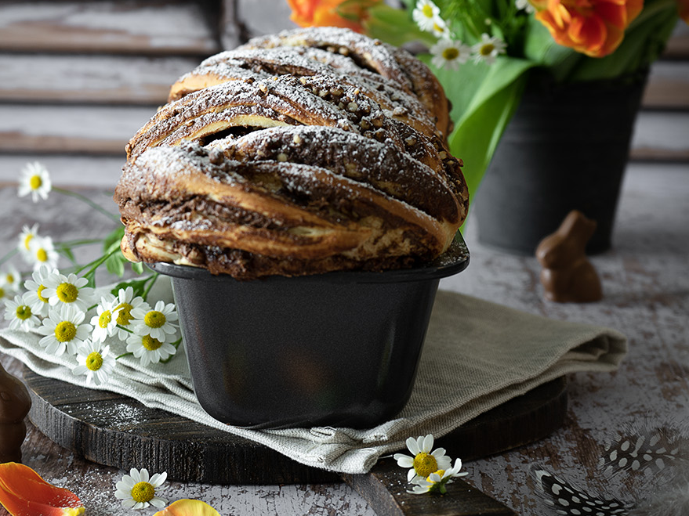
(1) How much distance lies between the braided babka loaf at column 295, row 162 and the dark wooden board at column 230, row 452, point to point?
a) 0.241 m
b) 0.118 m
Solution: b) 0.118 m
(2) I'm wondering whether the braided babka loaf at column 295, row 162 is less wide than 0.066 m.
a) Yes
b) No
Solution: b) No
